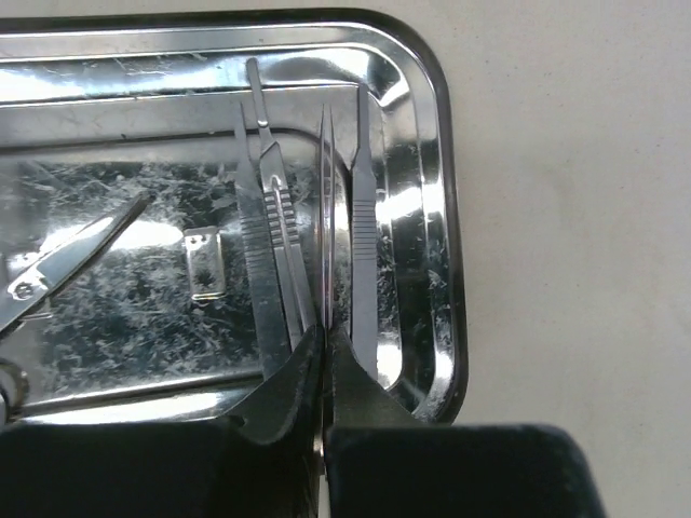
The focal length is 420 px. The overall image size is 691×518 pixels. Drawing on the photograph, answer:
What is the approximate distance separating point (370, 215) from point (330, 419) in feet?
0.309

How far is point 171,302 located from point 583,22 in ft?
0.624

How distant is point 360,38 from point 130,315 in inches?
4.98

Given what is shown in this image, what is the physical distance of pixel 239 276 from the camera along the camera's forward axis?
15.2 centimetres

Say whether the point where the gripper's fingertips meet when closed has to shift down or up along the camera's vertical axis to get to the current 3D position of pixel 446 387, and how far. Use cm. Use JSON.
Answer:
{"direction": "down", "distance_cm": 2.5}

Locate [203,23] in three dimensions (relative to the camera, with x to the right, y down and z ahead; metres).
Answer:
(-0.049, -0.079, 0.138)

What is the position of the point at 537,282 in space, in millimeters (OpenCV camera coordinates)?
(75, 8, 170)

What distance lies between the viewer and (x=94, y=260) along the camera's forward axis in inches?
5.66

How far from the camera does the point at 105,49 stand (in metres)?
0.138

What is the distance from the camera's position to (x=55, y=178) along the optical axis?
140 mm

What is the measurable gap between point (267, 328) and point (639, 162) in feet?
0.541

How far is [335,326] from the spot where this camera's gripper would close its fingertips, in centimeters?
0.6

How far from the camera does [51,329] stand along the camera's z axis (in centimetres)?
14.4

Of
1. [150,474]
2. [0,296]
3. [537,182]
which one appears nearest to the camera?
[150,474]

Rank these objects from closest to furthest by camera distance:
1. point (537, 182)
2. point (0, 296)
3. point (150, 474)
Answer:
1. point (150, 474)
2. point (0, 296)
3. point (537, 182)

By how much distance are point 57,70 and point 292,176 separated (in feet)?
0.274

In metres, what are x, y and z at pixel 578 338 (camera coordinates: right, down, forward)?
(0.094, 0.032, 0.175)

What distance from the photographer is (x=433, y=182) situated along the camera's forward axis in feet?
0.511

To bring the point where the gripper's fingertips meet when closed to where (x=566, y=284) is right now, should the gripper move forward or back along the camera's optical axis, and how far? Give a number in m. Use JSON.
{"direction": "forward", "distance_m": 0.024}

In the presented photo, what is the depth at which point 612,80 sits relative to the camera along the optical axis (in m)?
0.168

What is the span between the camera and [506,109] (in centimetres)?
16.2

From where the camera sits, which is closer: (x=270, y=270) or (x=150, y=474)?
(x=150, y=474)

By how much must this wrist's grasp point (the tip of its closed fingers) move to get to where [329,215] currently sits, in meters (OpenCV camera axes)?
(0.000, -0.042, 0.006)

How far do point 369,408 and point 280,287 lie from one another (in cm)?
8.0

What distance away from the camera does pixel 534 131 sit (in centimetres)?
16.4

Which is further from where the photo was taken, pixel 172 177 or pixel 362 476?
pixel 172 177

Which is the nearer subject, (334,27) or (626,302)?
(334,27)
